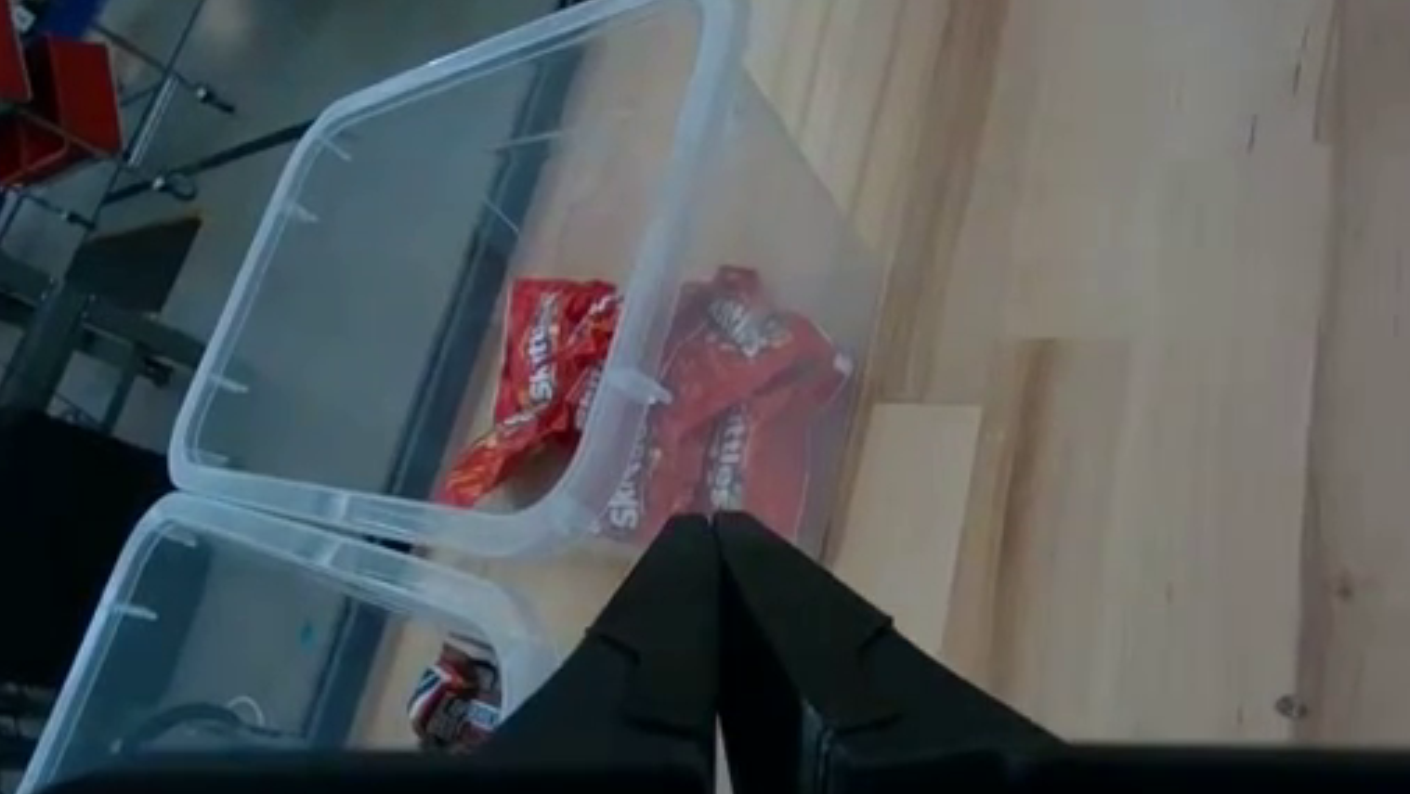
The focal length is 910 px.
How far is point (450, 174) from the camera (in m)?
0.46
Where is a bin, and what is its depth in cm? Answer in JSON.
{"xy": [475, 157], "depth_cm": 44.3}
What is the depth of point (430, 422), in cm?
49.9
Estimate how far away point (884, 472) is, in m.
0.33
